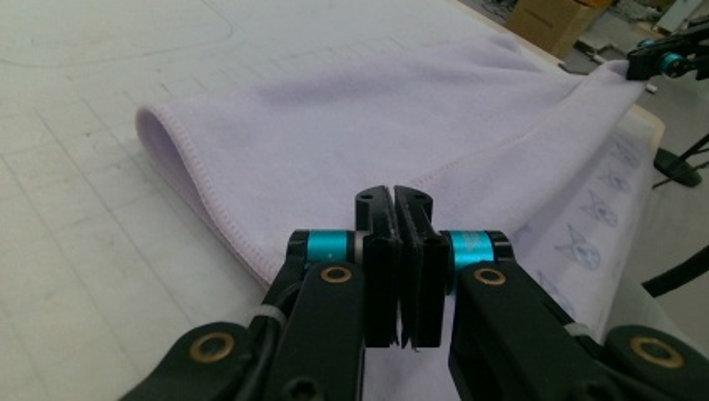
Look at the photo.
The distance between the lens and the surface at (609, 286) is 199 millimetres.
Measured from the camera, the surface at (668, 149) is 2015 millimetres away.
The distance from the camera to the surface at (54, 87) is 181 millimetres.
